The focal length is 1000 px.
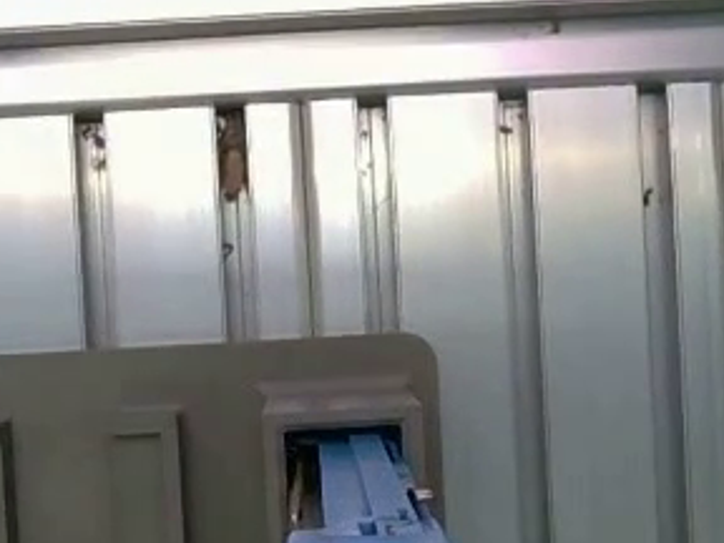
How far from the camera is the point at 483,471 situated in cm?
28.3

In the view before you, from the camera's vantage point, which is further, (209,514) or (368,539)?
(209,514)

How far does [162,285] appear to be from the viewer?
0.278 metres

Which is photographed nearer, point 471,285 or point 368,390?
point 368,390

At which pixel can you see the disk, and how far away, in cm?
(370, 504), 17.3 cm

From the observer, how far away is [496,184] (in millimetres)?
284

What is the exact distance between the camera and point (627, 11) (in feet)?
0.939

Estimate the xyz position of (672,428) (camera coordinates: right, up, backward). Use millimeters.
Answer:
(88, -45, -288)

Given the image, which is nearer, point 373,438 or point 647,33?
point 373,438

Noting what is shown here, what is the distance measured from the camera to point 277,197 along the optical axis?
0.281 m

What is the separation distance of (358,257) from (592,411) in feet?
0.260

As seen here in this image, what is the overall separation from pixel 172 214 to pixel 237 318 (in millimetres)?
34

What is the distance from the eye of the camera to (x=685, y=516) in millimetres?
288

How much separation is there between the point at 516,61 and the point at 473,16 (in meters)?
0.017

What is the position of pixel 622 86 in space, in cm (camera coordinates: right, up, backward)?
(7.3, 5.2, -28.6)

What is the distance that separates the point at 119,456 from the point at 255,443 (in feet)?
0.120

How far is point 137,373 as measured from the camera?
0.884 feet

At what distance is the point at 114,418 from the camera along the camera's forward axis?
0.869 ft
